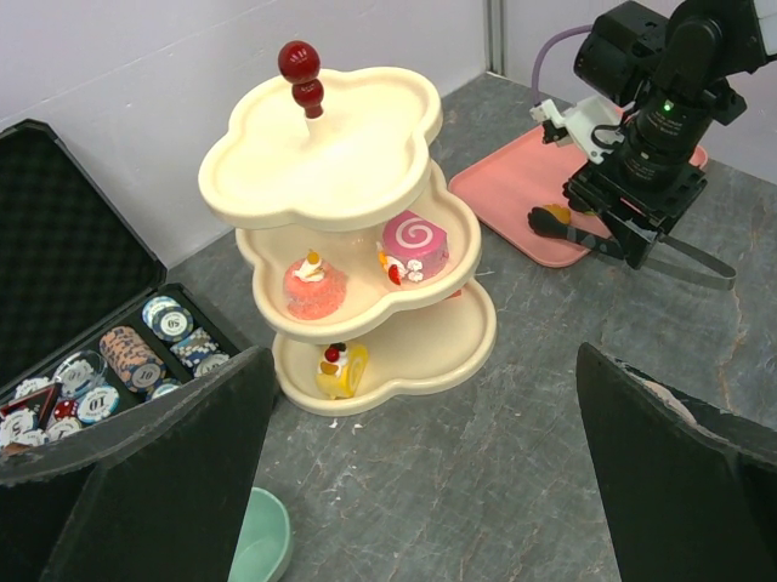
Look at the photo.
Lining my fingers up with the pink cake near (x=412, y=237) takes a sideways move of 1.2 centimeters left.
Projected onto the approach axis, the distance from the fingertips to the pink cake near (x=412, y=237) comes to 24.8 centimeters.
